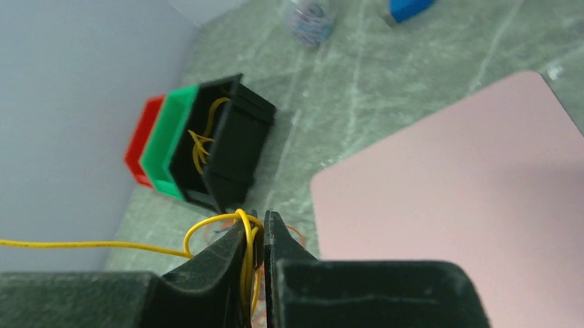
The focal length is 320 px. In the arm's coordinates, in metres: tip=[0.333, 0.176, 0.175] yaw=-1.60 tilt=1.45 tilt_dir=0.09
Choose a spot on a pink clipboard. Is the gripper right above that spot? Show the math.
Pink clipboard: at (460, 193)
Spot straight below the gripper: (415, 277)
Error right in the image ≈ 0.049 m
Error up in the image ≈ 0.056 m
Image right, in the arm's axes = (cos(yaw), sin(yaw)) = (cos(-1.60), sin(-1.60)) = (-0.029, -1.000)
Image up, in the arm's axes = (-sin(yaw), cos(yaw)) = (1.000, -0.029)
Move = error right * image right + error up * image up = 0.049 * (-0.029, -1.000) + 0.056 * (1.000, -0.029) = (0.055, -0.051) m
New position = tip + move = (0.333, 0.176) + (0.055, -0.051) = (0.388, 0.125) m
Length of the move = sqrt(0.055^2 + (-0.051)^2) = 0.075 m
Lined up (within 0.02 m)? 0.075 >= 0.02, so no
